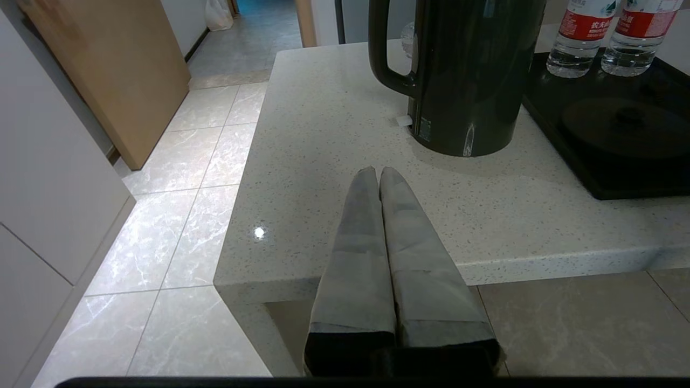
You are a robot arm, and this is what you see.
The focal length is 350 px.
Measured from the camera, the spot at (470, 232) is 0.36 m away.
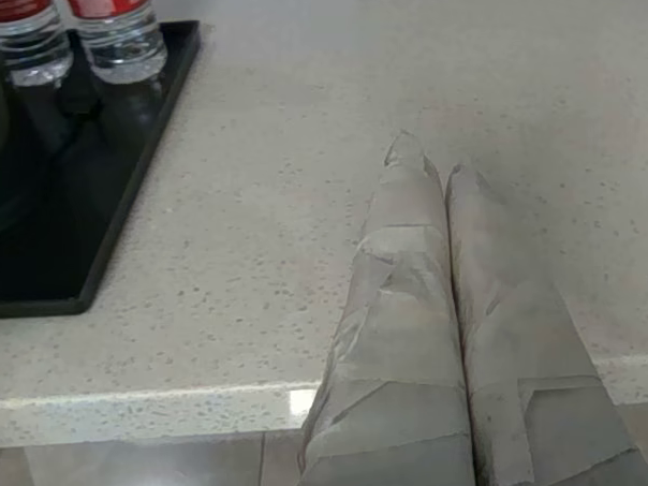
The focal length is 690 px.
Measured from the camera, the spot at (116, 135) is 0.54 m away.
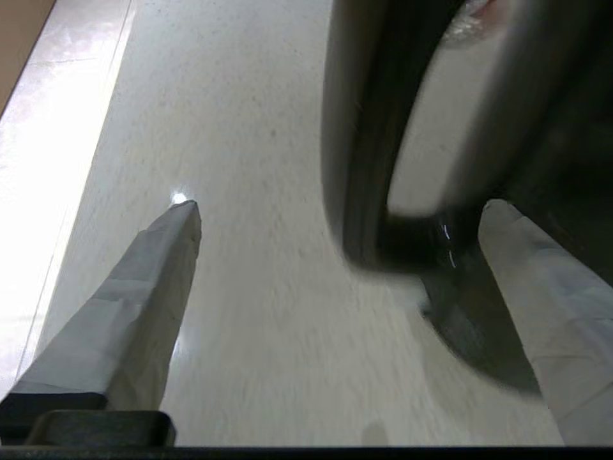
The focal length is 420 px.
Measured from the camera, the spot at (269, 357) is 0.24 m away.
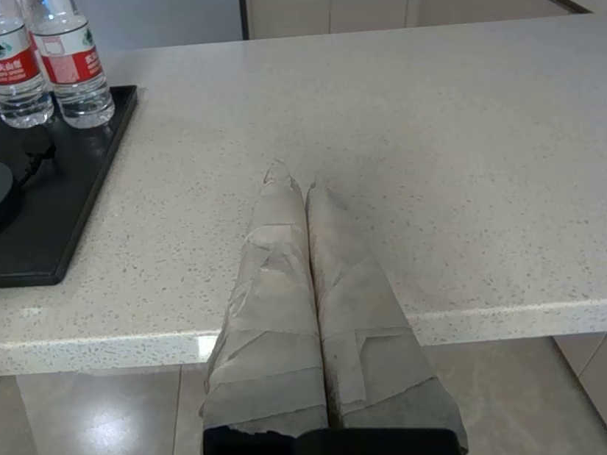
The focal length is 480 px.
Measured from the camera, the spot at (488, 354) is 1.37 m away.
